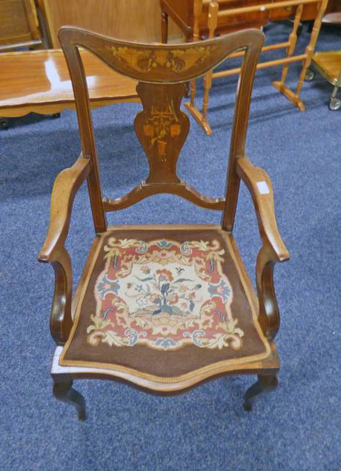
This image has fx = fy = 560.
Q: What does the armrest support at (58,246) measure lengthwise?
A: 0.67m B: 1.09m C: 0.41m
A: C
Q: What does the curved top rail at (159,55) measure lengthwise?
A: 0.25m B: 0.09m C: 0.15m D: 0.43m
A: D
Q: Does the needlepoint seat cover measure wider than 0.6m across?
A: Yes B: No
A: B
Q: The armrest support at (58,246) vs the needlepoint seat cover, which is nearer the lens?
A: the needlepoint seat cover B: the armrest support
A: B
